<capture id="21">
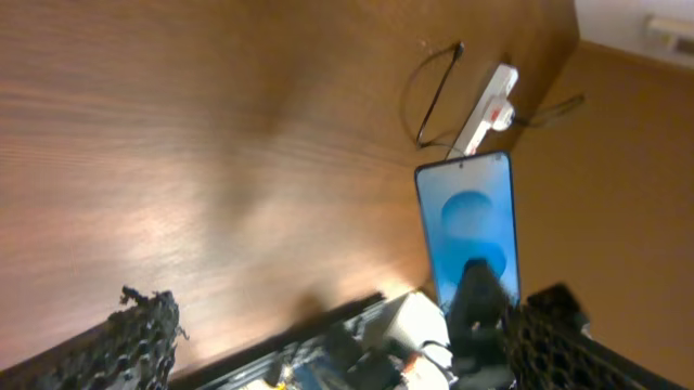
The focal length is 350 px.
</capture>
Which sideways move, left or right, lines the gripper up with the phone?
Right.

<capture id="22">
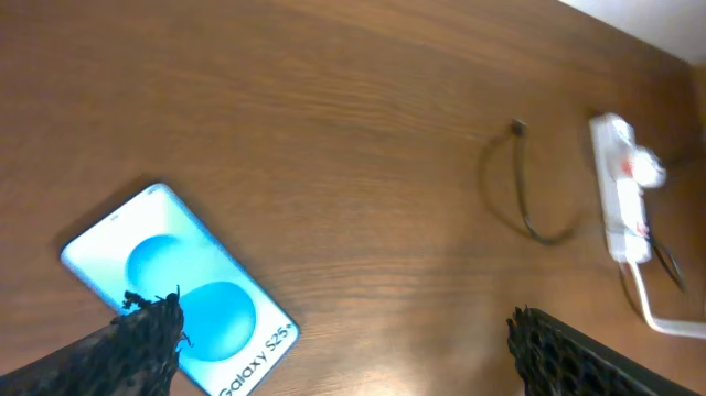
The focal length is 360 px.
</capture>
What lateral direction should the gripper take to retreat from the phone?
Right.

